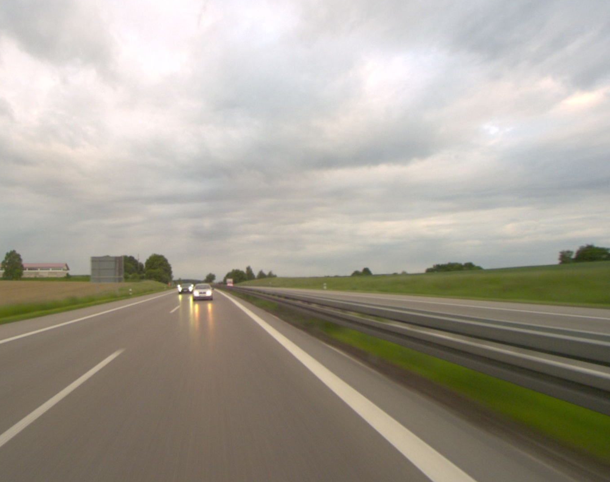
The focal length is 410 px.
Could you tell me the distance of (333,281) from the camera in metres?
82.7

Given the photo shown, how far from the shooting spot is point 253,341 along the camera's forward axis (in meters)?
10.6

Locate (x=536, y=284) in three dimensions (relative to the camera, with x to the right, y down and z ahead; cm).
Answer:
(1578, 334, 3384)

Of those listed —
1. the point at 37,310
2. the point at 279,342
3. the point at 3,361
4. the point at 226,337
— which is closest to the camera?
the point at 3,361

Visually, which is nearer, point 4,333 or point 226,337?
point 226,337

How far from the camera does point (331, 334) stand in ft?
38.6

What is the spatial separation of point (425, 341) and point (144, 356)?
793 cm

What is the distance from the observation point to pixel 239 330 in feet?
42.7

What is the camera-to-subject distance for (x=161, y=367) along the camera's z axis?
731 centimetres

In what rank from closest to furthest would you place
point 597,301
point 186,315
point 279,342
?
point 279,342, point 186,315, point 597,301

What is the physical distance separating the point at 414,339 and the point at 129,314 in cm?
1390

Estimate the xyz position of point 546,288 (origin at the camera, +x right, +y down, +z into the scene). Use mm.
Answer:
(15275, 3409, 31455)

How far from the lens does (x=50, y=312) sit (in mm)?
20858

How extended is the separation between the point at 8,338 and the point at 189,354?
7.31 m

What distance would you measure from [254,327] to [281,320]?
2393mm

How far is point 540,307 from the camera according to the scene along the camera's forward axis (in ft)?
81.3

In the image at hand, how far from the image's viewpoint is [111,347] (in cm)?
953

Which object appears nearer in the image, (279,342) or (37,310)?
(279,342)

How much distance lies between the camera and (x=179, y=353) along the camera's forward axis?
352 inches

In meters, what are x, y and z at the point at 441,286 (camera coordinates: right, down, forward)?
(12.21, 4.58, 43.02)

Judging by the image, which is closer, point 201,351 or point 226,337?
point 201,351

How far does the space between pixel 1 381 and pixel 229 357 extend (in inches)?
173

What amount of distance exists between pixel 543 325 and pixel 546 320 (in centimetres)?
183
